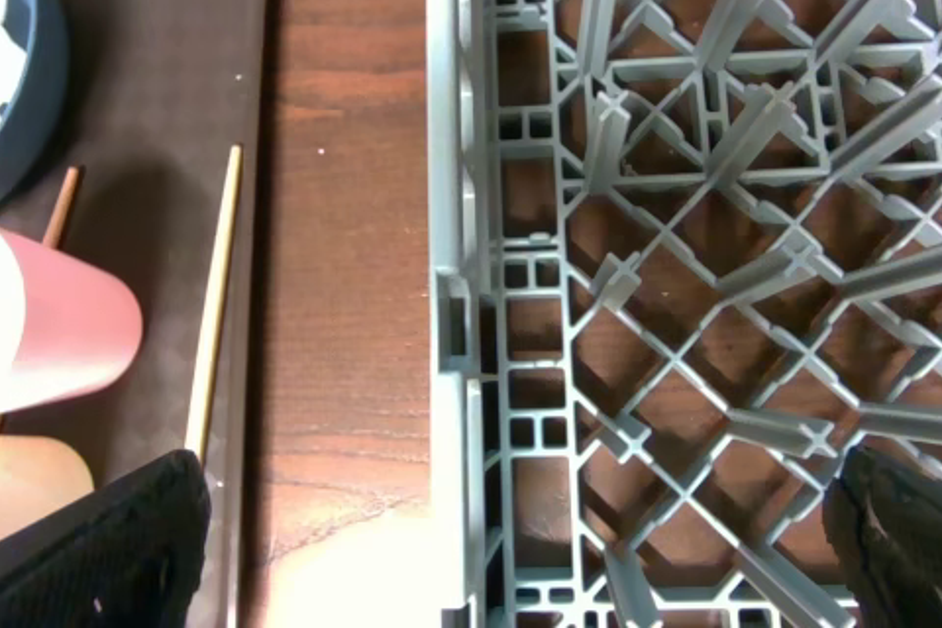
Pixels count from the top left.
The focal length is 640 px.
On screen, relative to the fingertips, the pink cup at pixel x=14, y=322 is higher.
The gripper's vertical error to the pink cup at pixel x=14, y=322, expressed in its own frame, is 3.2cm down.
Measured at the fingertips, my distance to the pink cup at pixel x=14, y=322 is 20.3cm.
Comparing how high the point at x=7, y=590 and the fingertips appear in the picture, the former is lower.
